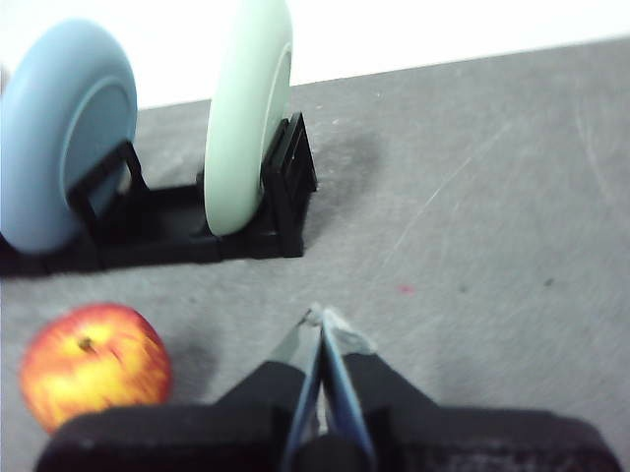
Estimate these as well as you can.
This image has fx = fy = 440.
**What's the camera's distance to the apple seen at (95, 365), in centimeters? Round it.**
21

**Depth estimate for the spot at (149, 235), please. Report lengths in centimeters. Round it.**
42

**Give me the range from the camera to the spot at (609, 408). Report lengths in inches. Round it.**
8

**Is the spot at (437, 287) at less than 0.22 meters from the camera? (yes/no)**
No.

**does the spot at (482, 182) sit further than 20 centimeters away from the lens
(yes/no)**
Yes.

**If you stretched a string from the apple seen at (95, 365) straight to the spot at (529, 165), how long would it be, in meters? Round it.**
0.37

